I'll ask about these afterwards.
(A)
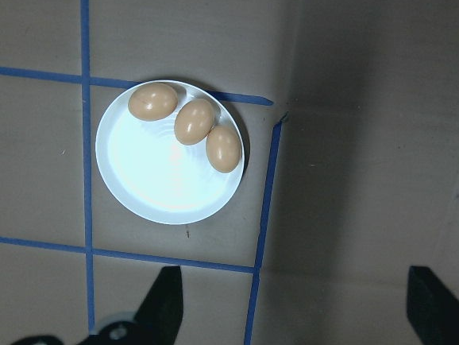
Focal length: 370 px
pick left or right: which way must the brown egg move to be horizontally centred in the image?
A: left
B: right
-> B
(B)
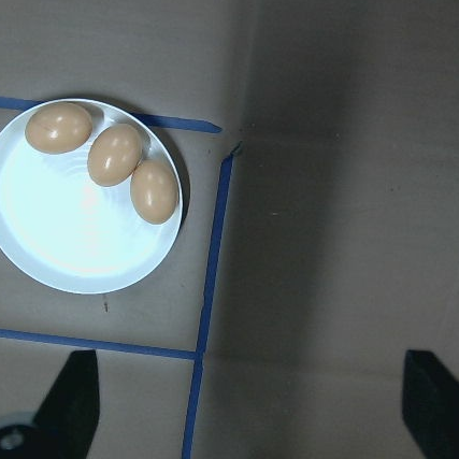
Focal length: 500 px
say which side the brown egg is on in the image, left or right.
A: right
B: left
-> B
